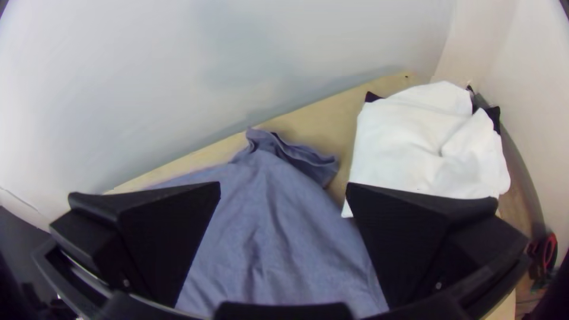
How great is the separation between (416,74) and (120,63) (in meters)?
0.57

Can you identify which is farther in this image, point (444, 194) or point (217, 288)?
point (217, 288)

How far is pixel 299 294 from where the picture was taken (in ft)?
0.74

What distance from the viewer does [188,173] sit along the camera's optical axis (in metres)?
0.37

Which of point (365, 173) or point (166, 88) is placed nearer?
point (365, 173)

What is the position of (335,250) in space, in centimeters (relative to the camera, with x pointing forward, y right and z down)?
(25.1, 7.2, 16.4)

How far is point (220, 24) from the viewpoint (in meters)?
0.26

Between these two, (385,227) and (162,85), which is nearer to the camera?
(385,227)

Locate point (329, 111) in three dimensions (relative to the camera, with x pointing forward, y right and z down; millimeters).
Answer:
(370, 83, -45)

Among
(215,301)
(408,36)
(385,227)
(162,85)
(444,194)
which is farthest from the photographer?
(408,36)

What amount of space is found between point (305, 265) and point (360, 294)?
3.76 inches

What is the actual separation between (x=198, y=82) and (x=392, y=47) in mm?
441

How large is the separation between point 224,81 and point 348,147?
24.5cm

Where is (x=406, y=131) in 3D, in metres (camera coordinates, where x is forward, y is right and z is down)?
(0.230, 0.156, -0.006)

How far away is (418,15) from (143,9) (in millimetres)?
559

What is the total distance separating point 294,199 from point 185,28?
30.9 cm

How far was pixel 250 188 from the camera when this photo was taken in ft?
1.08

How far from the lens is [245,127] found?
45.8cm

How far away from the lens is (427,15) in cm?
35.7

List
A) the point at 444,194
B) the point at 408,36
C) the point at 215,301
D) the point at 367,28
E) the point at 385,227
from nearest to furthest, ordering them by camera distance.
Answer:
the point at 385,227 → the point at 444,194 → the point at 215,301 → the point at 367,28 → the point at 408,36

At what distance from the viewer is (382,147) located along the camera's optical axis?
234 mm

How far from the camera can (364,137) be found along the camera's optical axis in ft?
0.85

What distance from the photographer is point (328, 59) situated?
0.39 m
